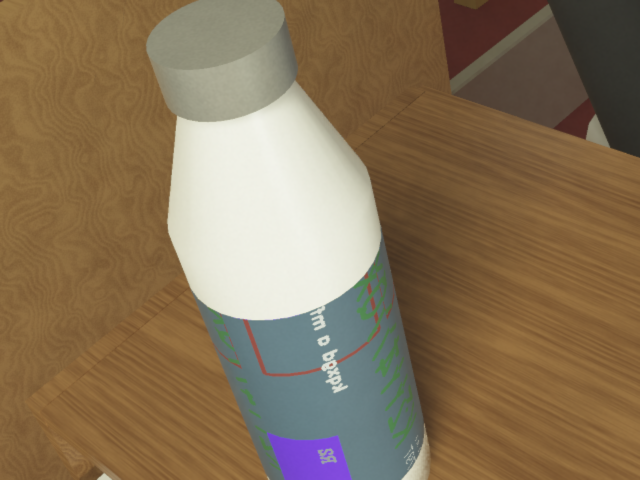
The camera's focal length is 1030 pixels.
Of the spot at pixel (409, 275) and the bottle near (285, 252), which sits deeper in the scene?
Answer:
The farther one is the spot at pixel (409, 275).
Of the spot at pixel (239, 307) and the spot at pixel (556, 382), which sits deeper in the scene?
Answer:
The farther one is the spot at pixel (556, 382).
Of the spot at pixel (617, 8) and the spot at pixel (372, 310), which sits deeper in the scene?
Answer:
The farther one is the spot at pixel (617, 8).
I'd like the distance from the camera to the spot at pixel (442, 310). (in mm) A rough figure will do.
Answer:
358 millimeters, roughly.
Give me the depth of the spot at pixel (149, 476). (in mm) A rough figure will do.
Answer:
Approximately 331 millimeters.
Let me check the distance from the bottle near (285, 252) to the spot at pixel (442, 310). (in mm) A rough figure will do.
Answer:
Somewhere around 141 millimeters.
